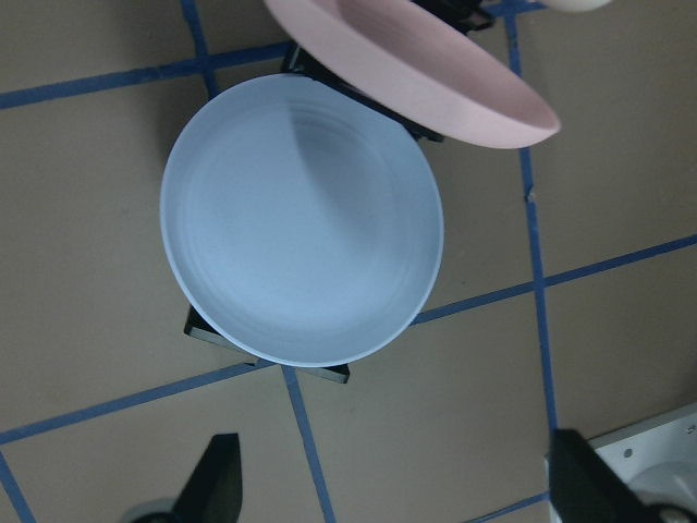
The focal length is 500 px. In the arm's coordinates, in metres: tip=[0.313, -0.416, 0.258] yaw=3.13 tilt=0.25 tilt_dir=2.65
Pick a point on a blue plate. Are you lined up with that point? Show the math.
Blue plate: pixel (302, 234)
Where the gripper would land: (301, 274)
Offset right in the picture ≈ 0.003 m
Offset up in the picture ≈ 0.029 m
Picture right, in the arm's axes = (cos(yaw), sin(yaw)) = (cos(3.13), sin(3.13)) = (-1.000, 0.012)
Picture up, in the arm's axes = (-sin(yaw), cos(yaw)) = (-0.012, -1.000)
Move = offset right × picture right + offset up × picture up = 0.003 × (-1.000, 0.012) + 0.029 × (-0.012, -1.000) = (-0.003, -0.029) m
New position = tip + move = (0.313, -0.416) + (-0.003, -0.029) = (0.310, -0.445) m
Length of the move = √((-0.003)² + (-0.029)²) = 0.029 m
Lined up (within 0.02 m)? 0.029 ≥ 0.02, so no
